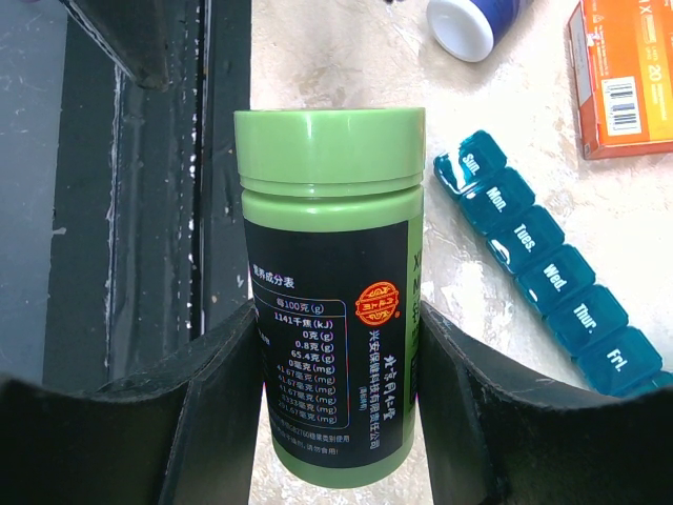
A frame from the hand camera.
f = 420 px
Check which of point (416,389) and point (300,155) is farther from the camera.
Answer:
point (416,389)
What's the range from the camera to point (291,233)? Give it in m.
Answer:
0.096
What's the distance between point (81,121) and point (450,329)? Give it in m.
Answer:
0.333
